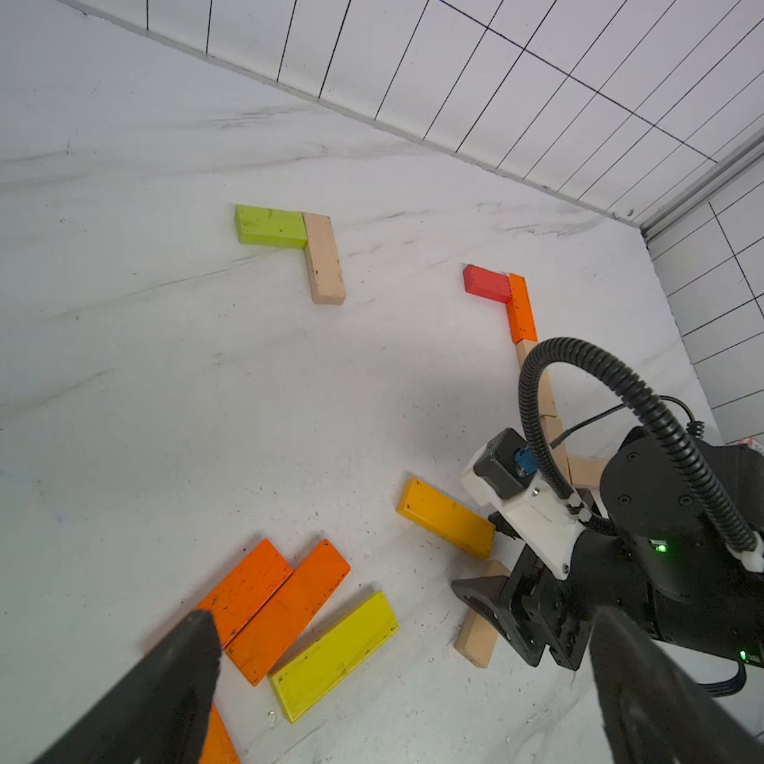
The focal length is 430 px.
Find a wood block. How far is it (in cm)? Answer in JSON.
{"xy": [278, 624], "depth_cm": 28.2}
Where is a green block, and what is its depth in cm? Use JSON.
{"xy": [269, 227], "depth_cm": 38.9}
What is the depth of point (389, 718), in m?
0.304
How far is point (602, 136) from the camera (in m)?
0.643
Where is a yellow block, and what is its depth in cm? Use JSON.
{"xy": [312, 674], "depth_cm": 28.1}
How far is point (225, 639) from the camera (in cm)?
26.5
